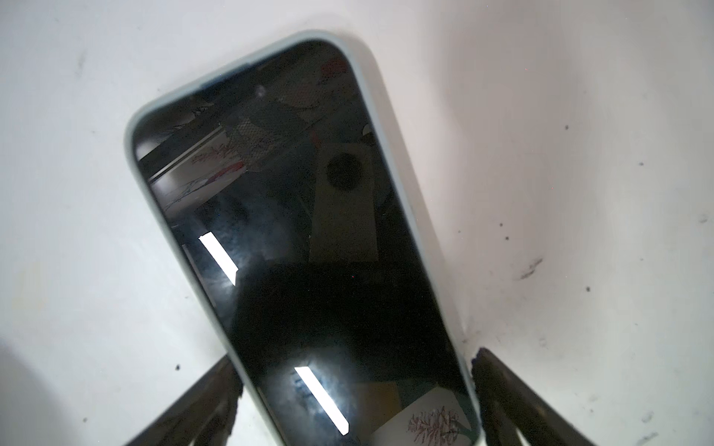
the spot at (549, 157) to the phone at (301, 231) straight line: 3.5 in
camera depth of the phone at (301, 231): 3.3 in
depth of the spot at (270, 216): 3.3 in
